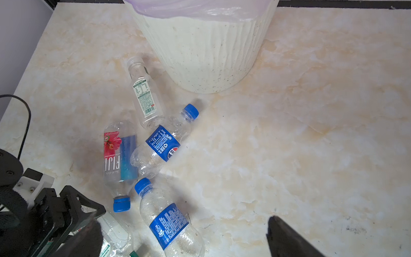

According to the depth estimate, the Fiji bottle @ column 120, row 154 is 0.31 meters from the camera.
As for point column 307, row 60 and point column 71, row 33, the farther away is point column 71, row 33.
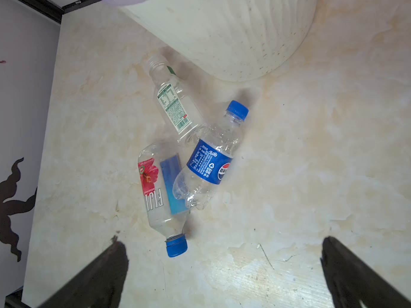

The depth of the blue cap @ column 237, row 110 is 0.28 meters.
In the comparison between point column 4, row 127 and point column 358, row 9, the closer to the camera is point column 358, row 9.
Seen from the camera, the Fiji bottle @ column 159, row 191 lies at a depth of 0.32 meters.
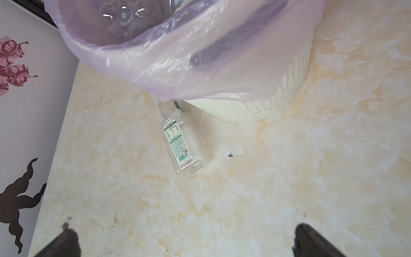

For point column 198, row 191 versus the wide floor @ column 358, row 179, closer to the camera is the wide floor @ column 358, row 179.
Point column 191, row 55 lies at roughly 0.15 meters from the camera.
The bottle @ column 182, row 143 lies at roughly 0.39 meters from the camera.
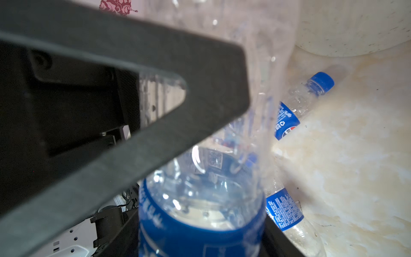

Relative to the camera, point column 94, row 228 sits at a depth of 0.32 meters.
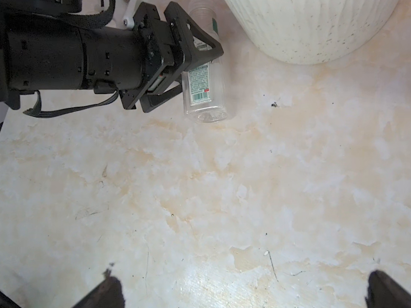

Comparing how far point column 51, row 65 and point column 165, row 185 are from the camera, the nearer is point column 51, row 65.
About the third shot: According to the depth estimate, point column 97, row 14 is 0.24 meters from the camera.
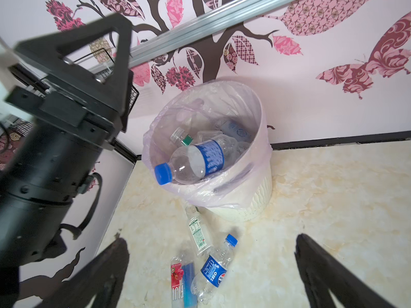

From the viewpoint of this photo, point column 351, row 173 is 0.46 meters away.
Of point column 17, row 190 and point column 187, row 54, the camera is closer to point column 17, row 190.
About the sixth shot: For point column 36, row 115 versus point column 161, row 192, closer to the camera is point column 36, row 115.
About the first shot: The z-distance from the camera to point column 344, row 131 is 0.34 meters.
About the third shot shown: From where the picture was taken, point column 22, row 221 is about 0.63 meters away.
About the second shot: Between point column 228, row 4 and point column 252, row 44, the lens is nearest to point column 228, row 4.
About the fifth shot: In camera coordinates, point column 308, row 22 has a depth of 0.22 meters.
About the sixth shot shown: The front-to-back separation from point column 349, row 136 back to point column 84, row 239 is 0.20 meters.
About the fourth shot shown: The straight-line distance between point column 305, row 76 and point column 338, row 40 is 0.07 meters.
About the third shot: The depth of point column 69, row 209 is 0.56 meters.
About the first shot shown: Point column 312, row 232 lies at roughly 0.30 meters from the camera.
